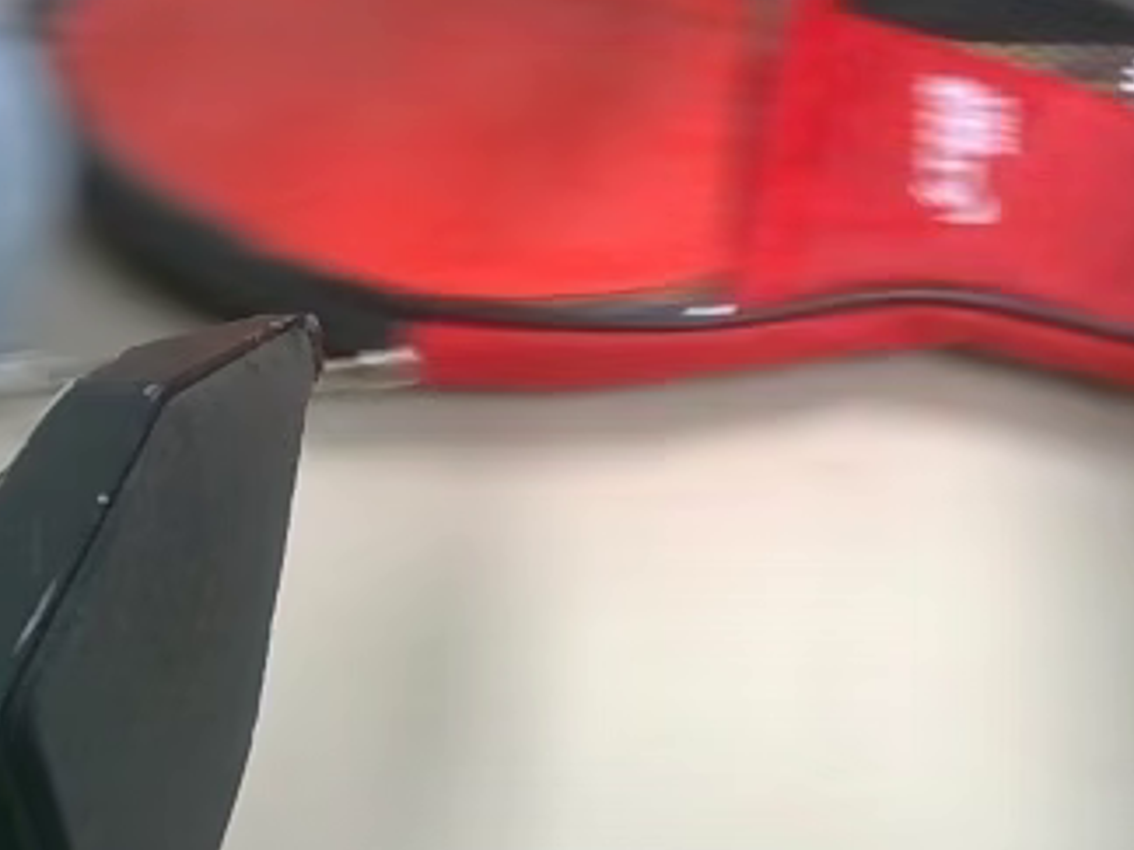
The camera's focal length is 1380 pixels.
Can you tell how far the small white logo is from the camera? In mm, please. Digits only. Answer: 280
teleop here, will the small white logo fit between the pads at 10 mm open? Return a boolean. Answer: false
